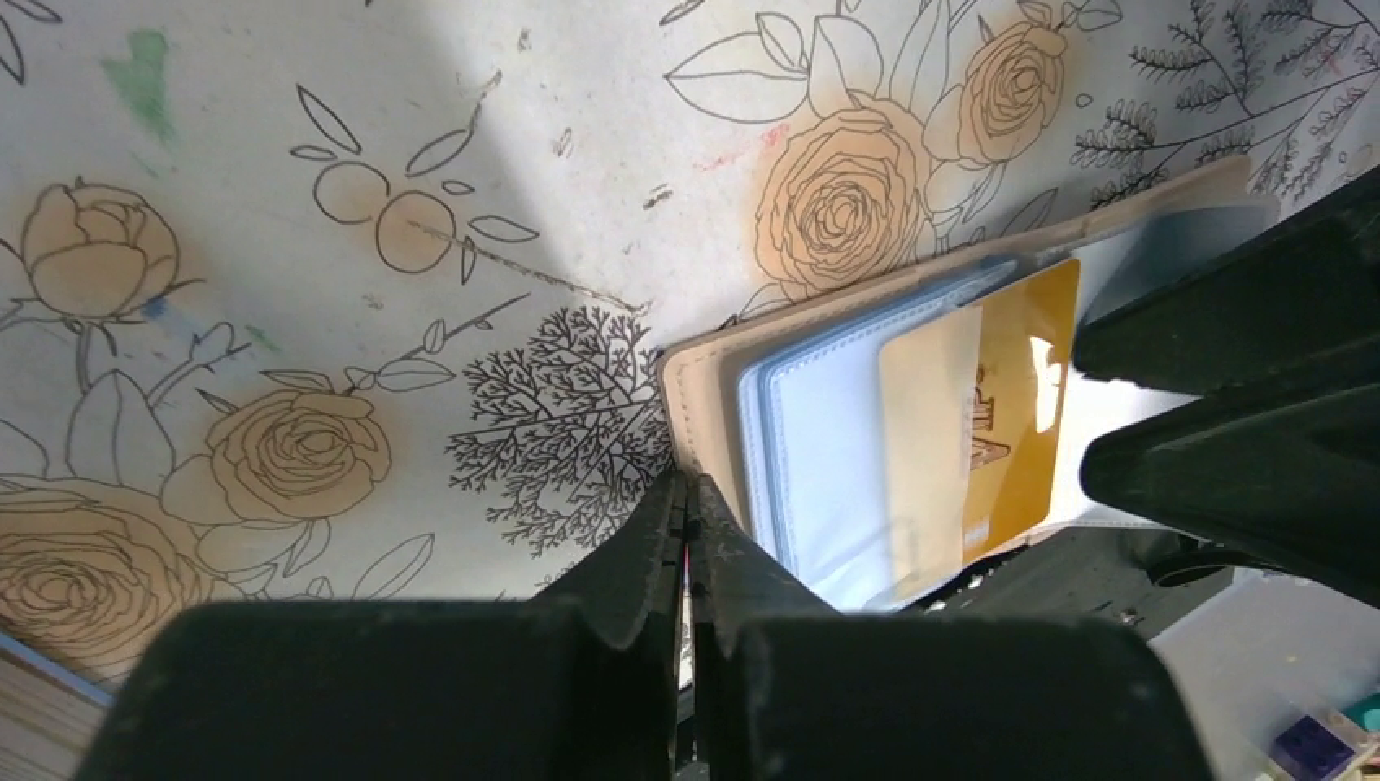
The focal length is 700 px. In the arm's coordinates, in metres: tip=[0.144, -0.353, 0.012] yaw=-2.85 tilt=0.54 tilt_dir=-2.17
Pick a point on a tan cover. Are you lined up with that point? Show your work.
Tan cover: at (702, 365)
Spot straight below the gripper: (679, 480)
Offset right in the image ≈ 0.004 m
Offset up in the image ≈ 0.027 m
Image right, in the arm's axes = (cos(yaw), sin(yaw)) = (cos(-2.85), sin(-2.85)) = (-0.958, -0.287)
Image up, in the arm's axes = (-sin(yaw), cos(yaw)) = (0.287, -0.958)
Move = offset right × image right + offset up × image up = 0.004 × (-0.958, -0.287) + 0.027 × (0.287, -0.958) = (0.004, -0.027) m
Target = tip + move = (0.144, -0.353) + (0.004, -0.027) = (0.148, -0.380) m
Length of the move = √(0.004² + (-0.027)²) = 0.027 m
Lined up (within 0.02 m)? 0.027 ≥ 0.02, so no
